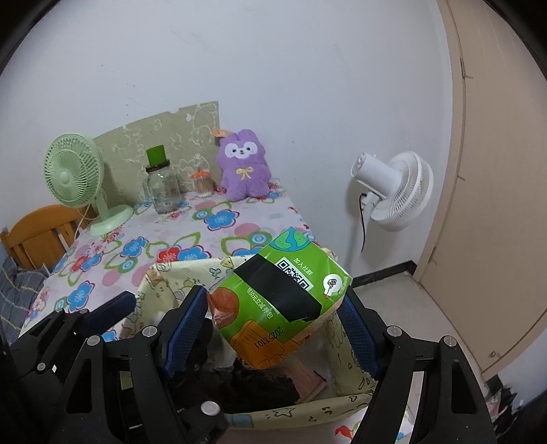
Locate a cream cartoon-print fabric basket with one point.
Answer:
[345,345]

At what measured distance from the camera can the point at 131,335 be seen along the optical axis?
0.453 feet

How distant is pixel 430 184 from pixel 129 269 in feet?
2.596

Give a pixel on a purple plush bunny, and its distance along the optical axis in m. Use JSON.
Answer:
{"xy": [244, 164], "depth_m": 0.537}

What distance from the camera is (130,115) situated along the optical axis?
47.9 cm

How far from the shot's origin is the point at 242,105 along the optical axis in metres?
0.551

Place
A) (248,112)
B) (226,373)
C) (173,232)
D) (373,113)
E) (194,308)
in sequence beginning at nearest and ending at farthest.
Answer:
(194,308) → (226,373) → (173,232) → (248,112) → (373,113)

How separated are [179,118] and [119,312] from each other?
2.005 feet

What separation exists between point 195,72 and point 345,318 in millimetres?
694

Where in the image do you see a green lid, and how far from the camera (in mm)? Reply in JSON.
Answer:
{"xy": [156, 155], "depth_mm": 465}

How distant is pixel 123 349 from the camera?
6.0 centimetres

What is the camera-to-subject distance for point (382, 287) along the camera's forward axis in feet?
3.721

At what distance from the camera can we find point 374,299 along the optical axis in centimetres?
107.3

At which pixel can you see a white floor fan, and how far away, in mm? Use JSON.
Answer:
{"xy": [397, 188], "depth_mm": 568}

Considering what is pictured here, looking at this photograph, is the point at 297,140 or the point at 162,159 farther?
the point at 297,140

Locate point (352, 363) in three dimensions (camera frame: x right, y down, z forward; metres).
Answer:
(0.061, 0.098, 0.130)

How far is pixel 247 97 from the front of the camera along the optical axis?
540 mm

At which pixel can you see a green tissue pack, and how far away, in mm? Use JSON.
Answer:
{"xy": [284, 297], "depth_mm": 100}

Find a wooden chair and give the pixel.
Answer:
(41, 236)

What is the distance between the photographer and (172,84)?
0.464m

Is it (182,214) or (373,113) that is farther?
(373,113)

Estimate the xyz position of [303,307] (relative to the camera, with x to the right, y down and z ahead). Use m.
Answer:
(0.015, 0.035, 0.097)

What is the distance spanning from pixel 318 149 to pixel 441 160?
0.708m
